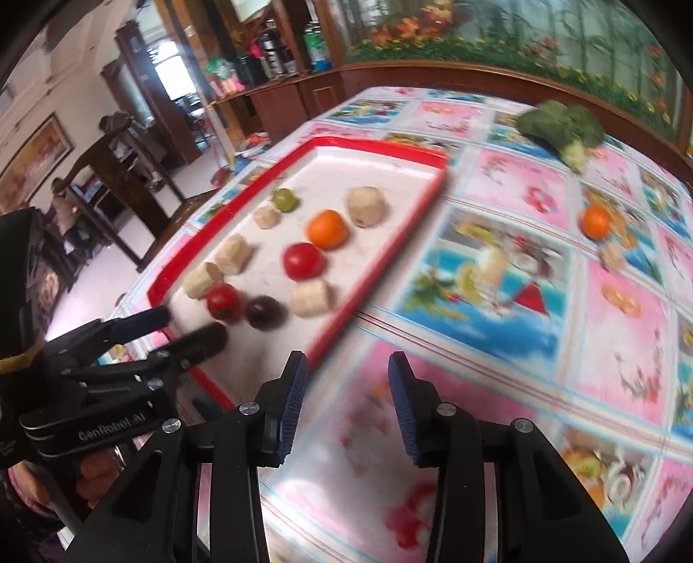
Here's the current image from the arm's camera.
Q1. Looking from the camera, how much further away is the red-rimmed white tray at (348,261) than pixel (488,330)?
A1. 0.058 m

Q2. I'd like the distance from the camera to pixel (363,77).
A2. 1.023 m

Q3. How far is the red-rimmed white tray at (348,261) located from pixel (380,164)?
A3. 0.152 m

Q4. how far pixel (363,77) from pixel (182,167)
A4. 2.986 m

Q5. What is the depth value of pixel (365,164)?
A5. 0.300 m

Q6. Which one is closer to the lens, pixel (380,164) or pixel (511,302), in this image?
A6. Pixel (511,302)

